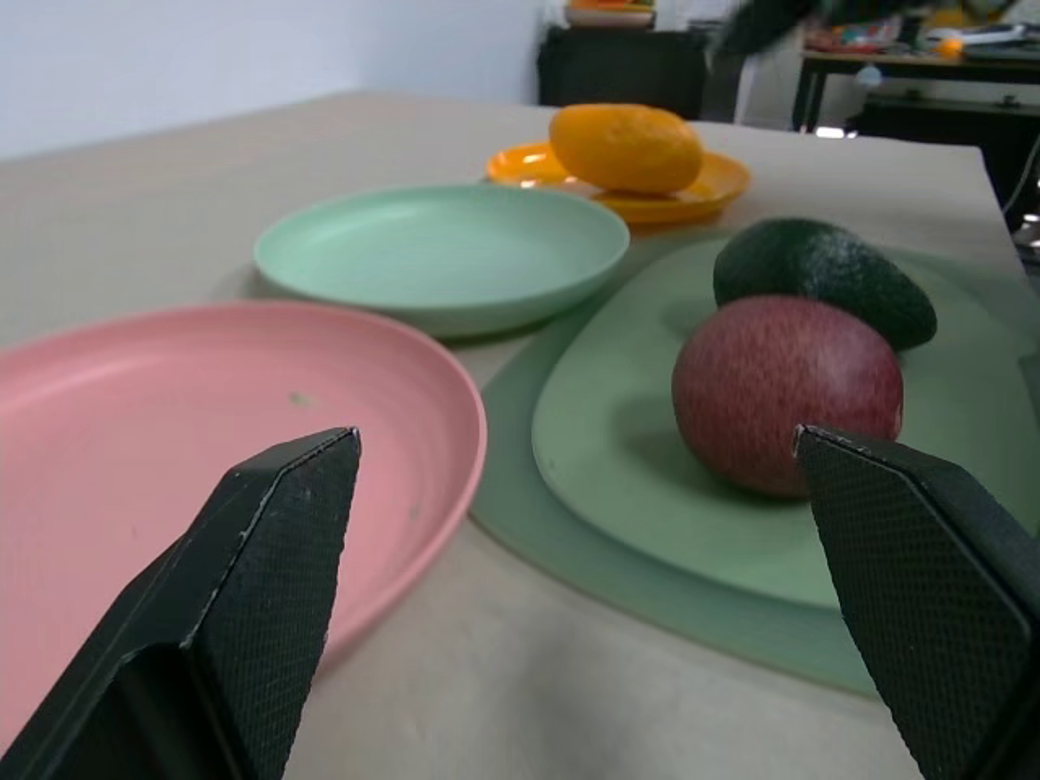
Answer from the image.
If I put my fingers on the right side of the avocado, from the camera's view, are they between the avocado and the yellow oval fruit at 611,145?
no

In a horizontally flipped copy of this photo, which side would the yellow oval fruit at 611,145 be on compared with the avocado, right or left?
right

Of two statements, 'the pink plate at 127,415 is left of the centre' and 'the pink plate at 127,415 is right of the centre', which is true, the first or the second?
the first

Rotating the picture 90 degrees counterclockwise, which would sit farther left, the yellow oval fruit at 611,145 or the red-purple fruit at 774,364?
the yellow oval fruit

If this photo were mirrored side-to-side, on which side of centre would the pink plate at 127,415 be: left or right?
right

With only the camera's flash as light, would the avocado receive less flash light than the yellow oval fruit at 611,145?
no

